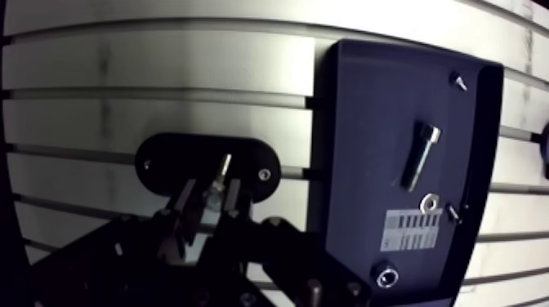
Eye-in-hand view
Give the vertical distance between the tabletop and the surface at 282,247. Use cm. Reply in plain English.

It's 10.4 cm up.

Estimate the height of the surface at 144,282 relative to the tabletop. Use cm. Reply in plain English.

Its height is 13.6 cm.

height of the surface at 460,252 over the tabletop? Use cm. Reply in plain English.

It's 1.8 cm up.

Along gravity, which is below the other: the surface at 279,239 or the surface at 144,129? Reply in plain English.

The surface at 144,129 is lower.

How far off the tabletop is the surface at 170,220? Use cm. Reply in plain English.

It's 9.3 cm up.

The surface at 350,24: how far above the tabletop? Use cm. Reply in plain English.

It's 0.0 cm up.

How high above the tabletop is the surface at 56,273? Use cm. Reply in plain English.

It's 13.3 cm up.

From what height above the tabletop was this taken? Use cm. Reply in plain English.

It's 21.0 cm up.

